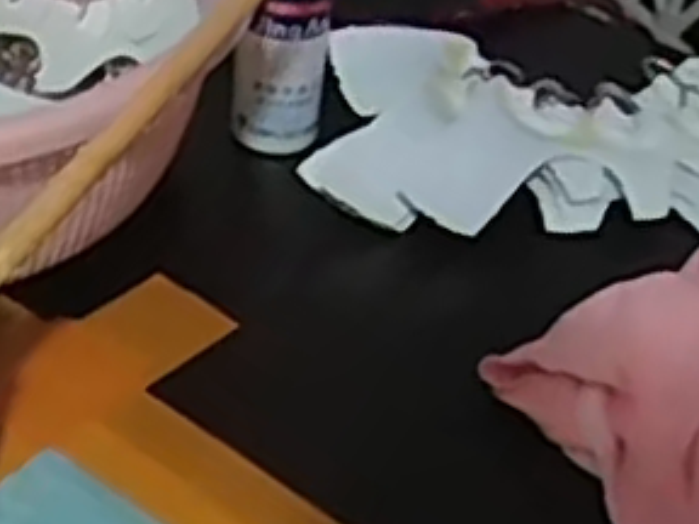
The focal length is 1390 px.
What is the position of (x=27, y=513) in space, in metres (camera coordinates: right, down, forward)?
(-0.101, 0.079, 0.431)

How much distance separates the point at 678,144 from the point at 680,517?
0.199 meters

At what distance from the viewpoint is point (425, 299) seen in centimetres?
58.4

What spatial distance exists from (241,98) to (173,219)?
0.059 meters

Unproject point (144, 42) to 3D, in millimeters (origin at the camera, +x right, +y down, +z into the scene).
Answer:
(-89, -95, 597)

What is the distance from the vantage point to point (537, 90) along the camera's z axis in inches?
23.70

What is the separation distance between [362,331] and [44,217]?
0.700ft

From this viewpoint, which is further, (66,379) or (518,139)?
(518,139)

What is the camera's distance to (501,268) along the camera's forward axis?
1.893ft

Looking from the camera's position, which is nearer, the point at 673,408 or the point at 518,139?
the point at 673,408

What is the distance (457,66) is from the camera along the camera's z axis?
0.604m

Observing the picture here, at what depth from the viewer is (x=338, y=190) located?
0.551 m

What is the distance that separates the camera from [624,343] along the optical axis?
0.471m

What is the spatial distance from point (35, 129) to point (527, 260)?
0.227 m

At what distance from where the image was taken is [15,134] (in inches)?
16.81

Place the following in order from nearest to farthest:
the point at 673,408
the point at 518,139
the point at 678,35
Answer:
the point at 673,408
the point at 518,139
the point at 678,35

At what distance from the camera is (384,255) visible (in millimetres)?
583

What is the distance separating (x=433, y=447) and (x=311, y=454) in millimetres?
50

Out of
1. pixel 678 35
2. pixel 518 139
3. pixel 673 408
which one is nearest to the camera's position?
pixel 673 408

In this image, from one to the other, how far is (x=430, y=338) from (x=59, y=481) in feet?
0.644

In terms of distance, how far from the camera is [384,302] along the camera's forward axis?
58.6cm

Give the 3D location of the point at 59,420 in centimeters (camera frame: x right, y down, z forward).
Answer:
(-9.8, 5.4, 46.7)
